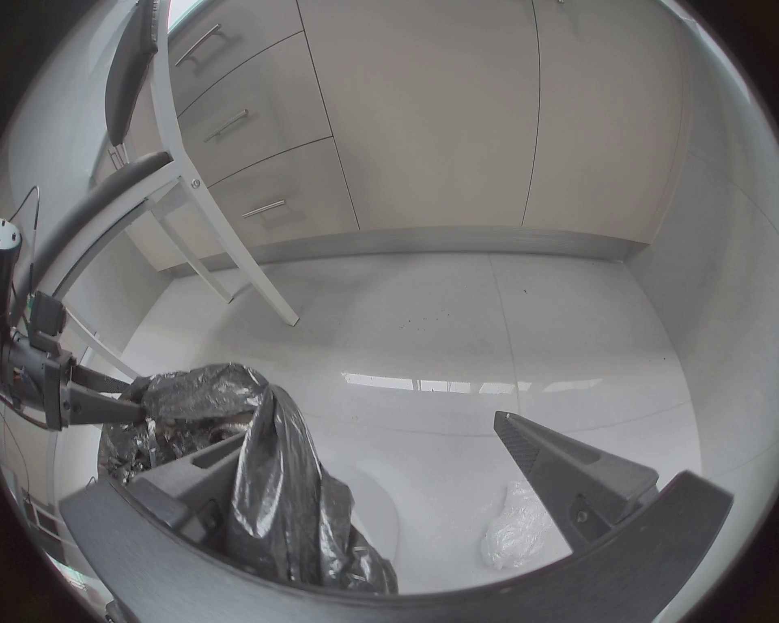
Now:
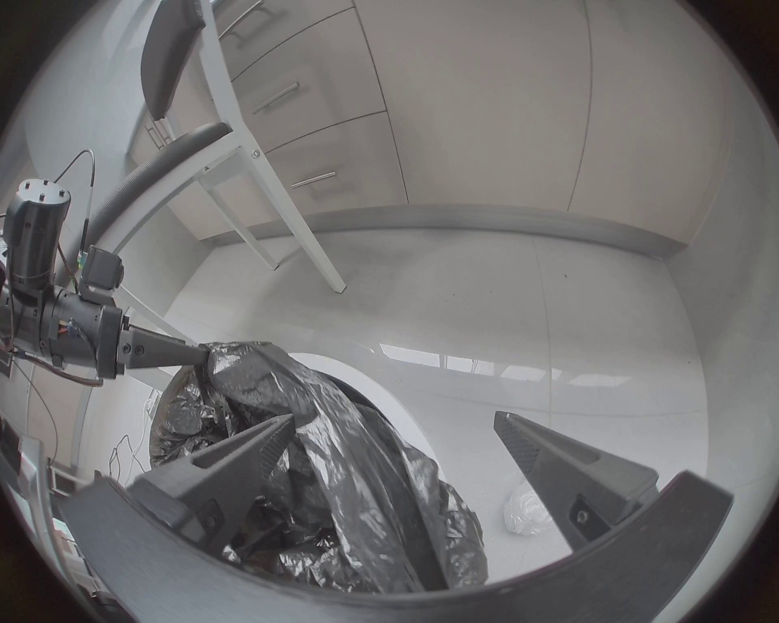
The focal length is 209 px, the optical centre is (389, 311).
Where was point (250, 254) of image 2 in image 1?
[205, 286]
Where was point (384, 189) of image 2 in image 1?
[335, 216]
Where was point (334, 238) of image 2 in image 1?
[289, 268]
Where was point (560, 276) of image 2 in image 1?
[518, 290]
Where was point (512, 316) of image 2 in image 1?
[471, 337]
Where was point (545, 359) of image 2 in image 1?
[510, 377]
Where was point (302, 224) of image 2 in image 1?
[247, 257]
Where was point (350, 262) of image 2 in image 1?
[304, 292]
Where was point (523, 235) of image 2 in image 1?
[478, 253]
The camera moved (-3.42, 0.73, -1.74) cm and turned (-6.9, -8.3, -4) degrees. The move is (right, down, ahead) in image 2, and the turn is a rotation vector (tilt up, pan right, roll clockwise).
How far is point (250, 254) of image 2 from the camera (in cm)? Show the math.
In image 1: (205, 286)
Lens distortion: too large to triangulate
Estimated depth ~ 80.8 cm
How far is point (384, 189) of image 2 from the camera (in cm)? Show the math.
In image 1: (335, 216)
Lens distortion: too large to triangulate
Estimated depth ~ 47.2 cm
